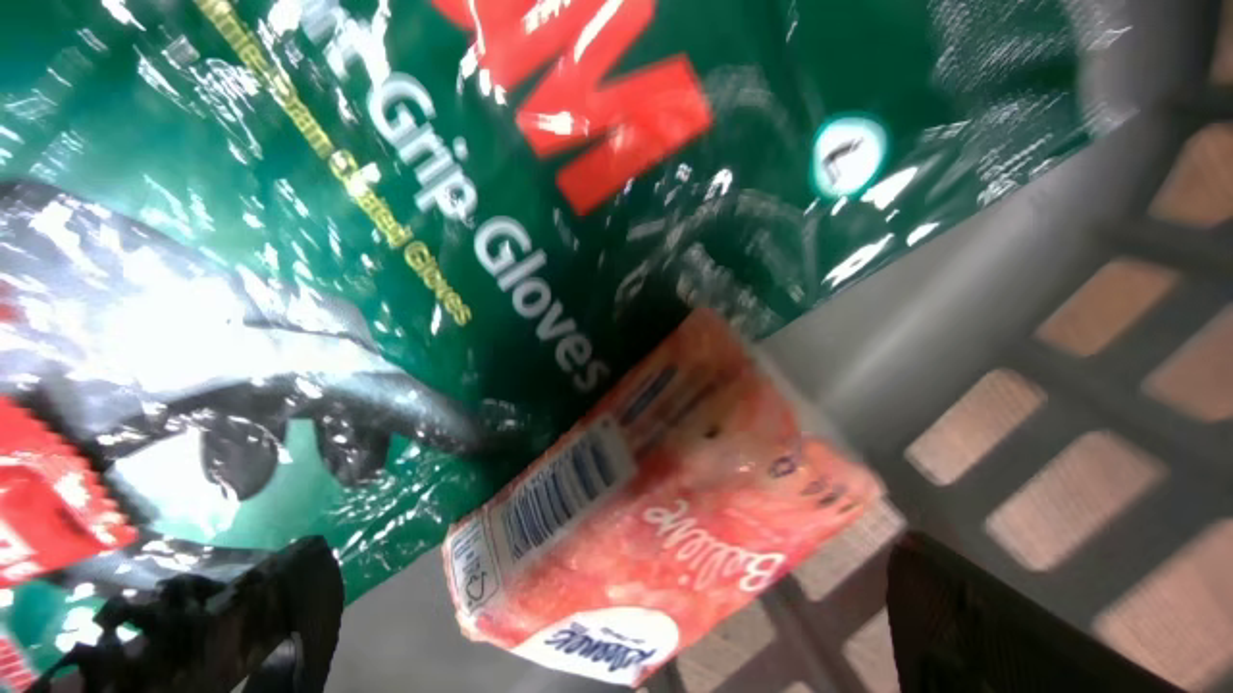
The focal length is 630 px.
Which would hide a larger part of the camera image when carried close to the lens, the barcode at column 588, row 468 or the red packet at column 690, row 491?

the red packet

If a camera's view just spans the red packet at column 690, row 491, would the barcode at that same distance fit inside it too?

yes

